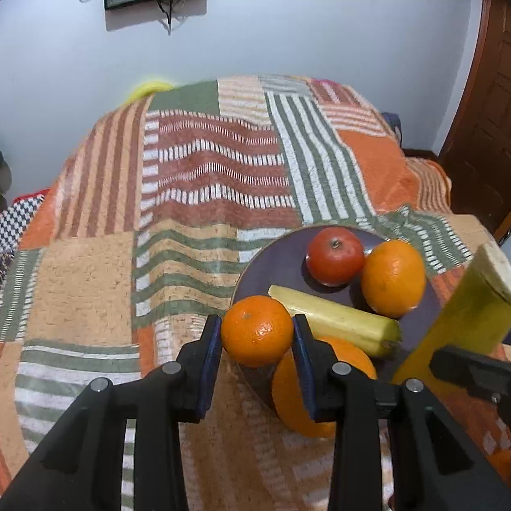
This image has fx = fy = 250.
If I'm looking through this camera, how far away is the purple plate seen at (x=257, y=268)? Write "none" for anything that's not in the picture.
Looking through the camera, the purple plate seen at (x=257, y=268) is about 8.2 in away.
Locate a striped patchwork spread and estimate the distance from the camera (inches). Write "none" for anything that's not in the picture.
(x=197, y=181), 10.2 in
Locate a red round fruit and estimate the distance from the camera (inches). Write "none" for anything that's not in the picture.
(x=334, y=254), 7.4 in
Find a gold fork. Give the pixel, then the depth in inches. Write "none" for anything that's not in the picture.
none
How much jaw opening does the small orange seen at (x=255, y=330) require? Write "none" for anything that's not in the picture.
Measured across, the small orange seen at (x=255, y=330) comes to 1.3 in.
